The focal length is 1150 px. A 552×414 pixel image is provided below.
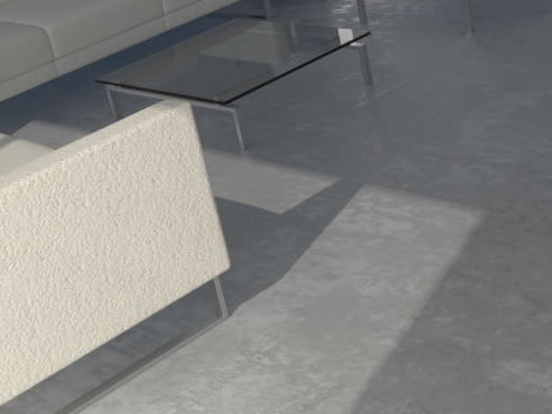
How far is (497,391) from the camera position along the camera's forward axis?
2399mm

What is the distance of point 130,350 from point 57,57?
2.11 meters

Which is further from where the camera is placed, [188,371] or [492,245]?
[492,245]

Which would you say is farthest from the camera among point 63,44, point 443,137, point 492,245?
point 63,44

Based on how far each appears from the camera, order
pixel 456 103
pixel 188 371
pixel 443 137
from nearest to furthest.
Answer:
pixel 188 371 < pixel 443 137 < pixel 456 103

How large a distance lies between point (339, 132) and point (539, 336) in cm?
155

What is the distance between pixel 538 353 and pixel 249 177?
1477mm

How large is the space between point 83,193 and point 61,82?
2.80 metres

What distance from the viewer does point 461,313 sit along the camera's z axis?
8.91 feet

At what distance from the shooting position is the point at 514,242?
298cm

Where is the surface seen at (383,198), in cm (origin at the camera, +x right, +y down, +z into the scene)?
(32, -2, 339)

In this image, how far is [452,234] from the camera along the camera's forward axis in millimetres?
3092

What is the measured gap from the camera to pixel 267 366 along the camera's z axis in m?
2.68

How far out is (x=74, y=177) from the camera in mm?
2484

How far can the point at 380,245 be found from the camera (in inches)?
123

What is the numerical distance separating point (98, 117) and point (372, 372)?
239cm

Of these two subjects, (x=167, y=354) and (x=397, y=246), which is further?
(x=397, y=246)

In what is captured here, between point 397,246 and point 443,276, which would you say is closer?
point 443,276

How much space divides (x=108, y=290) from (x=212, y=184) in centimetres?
121

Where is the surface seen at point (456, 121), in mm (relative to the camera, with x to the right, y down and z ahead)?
(599, -282, 3828)

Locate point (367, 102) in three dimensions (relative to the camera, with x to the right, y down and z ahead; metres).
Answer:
(0.33, -0.38, 4.17)

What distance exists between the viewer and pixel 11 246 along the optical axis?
2410 mm

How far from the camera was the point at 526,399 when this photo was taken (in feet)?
7.72
